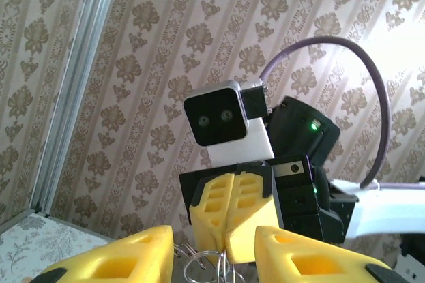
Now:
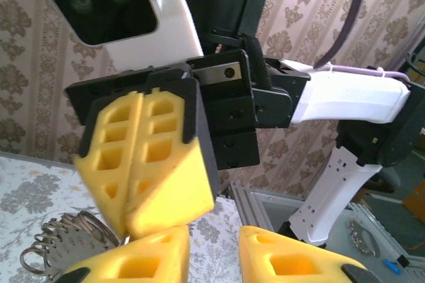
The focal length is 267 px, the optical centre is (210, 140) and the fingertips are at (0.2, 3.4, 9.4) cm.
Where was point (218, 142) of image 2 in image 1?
[286, 221]
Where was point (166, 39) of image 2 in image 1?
[249, 145]
